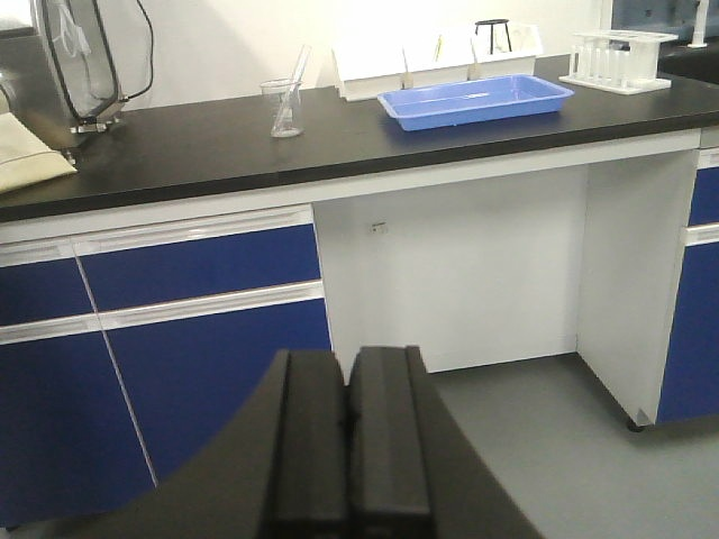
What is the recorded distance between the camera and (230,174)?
87.6 centimetres

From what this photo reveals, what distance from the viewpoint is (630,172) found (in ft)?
3.777

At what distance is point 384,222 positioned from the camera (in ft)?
4.351

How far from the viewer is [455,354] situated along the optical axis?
150.2 cm

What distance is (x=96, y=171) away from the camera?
97.8cm

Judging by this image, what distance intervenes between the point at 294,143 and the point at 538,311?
33.09 inches

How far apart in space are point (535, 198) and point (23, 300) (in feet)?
3.585

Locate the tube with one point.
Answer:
(300,70)

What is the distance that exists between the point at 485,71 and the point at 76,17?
0.918m

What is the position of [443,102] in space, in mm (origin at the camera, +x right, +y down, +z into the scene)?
(192, -308, 1163)

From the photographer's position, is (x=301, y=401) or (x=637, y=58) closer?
(x=301, y=401)

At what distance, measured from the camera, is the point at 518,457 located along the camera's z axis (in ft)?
4.123

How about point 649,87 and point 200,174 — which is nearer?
point 200,174

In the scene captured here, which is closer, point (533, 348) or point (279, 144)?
point (279, 144)

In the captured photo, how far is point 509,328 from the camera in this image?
1.488 metres

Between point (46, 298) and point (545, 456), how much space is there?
1.066m

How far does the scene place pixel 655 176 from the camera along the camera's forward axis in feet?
3.507

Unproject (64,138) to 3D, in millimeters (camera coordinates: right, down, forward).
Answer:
(-522, -202, 1010)
